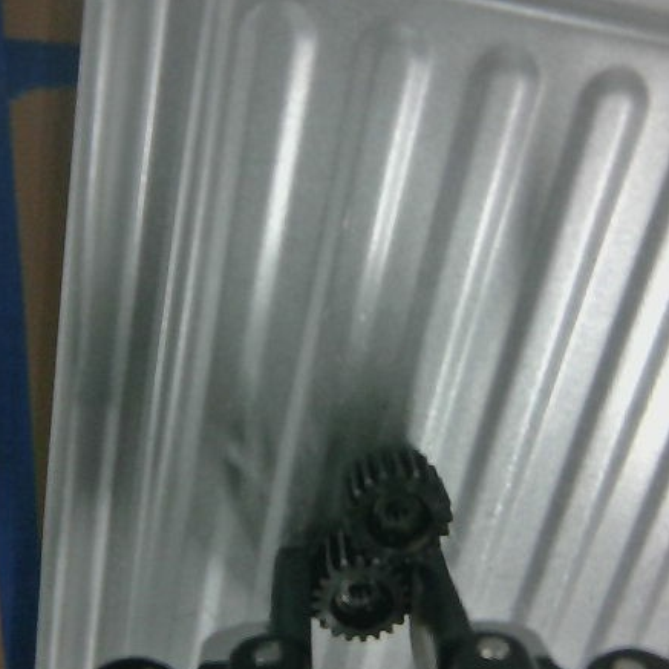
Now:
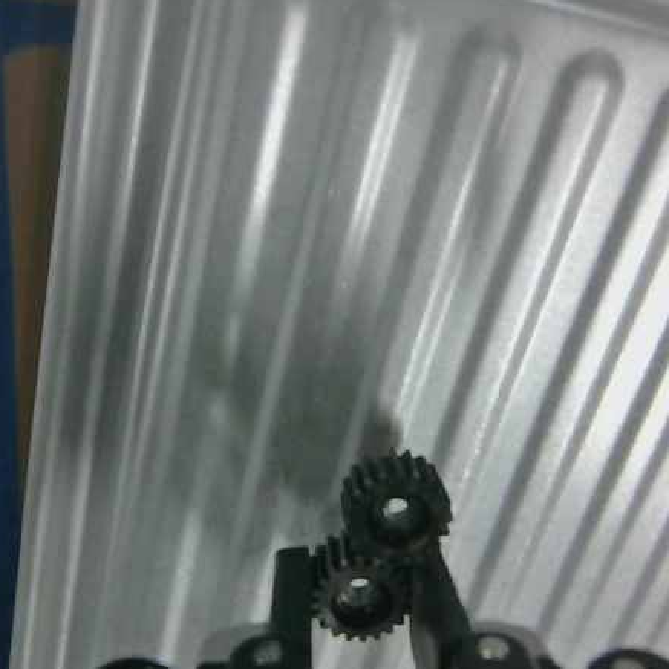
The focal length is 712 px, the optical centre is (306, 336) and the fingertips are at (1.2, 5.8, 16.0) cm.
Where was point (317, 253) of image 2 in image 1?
[334, 286]
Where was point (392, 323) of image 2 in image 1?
[415, 355]
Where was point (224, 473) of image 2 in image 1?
[245, 514]
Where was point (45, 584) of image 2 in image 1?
[65, 635]
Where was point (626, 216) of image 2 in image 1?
[657, 237]
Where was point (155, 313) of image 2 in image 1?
[170, 353]
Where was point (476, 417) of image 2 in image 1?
[506, 449]
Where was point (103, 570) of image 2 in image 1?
[125, 617]
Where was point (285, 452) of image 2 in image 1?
[308, 490]
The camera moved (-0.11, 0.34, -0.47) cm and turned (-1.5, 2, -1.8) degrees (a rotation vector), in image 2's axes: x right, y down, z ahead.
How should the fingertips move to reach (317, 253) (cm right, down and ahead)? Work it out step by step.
Match in image 1: (334, 286)
Lens distortion: small
With the camera's turn undone = (334, 286) rotated by (1.5, -2, 1.8) degrees = (311, 268)
Shift in y = 268 - 253 = 15 px
Pixels from centre = 268 - 336 = -68 px
Depth = (focal length × move down - pixels from centre × move ahead) / shift = (712 × 0.34 - (-68) × (-0.47)) / 15 = (242.08 - 31.96) / 15 = 210.12 / 15 = 14.0 cm
Right of the camera = (x - centre x) × depth / focal length = (317 - 306) × 14.0 / 712 = 0.2 cm
Down from the camera = (y - centre y) × depth / focal length = (253 - 336) × 14.0 / 712 = -1.6 cm
Offset = (right, down, depth) - fingertips = (0.2, -1.6, 14.0) - (1.2, 5.8, 16.0) = (-1.0, -7.4, -2.0) cm
Between the fingers? no
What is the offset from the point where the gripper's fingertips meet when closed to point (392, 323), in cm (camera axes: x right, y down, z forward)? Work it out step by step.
Match in image 1: (415, 355)
Lens distortion: small
With the camera's turn undone = (415, 355) rotated by (1.5, -2, 1.8) degrees = (389, 339)
Shift in y = 339 - 323 = 16 px
Pixels from centre = 339 - 336 = 3 px
Depth = (focal length × move down - pixels from centre × move ahead) / shift = (712 × 0.34 - 3 × (-0.47)) / 16 = (242.08 - (-1.41)) / 16 = 243.49 / 16 = 15.2 cm
Right of the camera = (x - centre x) × depth / focal length = (392 - 306) × 15.2 / 712 = 1.8 cm
Down from the camera = (y - centre y) × depth / focal length = (323 - 336) × 15.2 / 712 = -0.3 cm
Offset = (right, down, depth) - fingertips = (1.8, -0.3, 15.2) - (1.2, 5.8, 16.0) = (0.6, -6.1, -0.8) cm
Between the fingers? no
